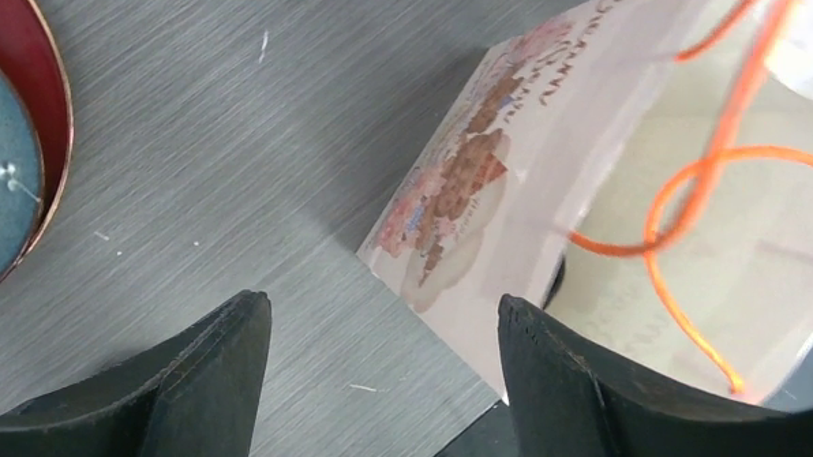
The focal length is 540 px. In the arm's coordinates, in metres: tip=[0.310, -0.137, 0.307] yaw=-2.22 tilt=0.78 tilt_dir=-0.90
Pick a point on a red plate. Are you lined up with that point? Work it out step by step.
Red plate: at (0, 18)
Where the gripper would land if it went straight down: (299, 209)
Error right in the image ≈ -0.195 m
Error up in the image ≈ 0.134 m
Image right, in the arm's axes = (cos(yaw), sin(yaw)) = (cos(-2.22), sin(-2.22)) = (-0.605, -0.797)
Image up, in the arm's axes = (-sin(yaw), cos(yaw)) = (0.797, -0.605)
Move = error right × image right + error up × image up = -0.195 × (-0.605, -0.797) + 0.134 × (0.797, -0.605) = (0.225, 0.074) m
New position = tip + move = (0.310, -0.137) + (0.225, 0.074) = (0.535, -0.063) m
Distance to move = √(0.225² + 0.074²) = 0.237 m
Lined up (within 0.02 m)? 0.237 ≥ 0.02, so no
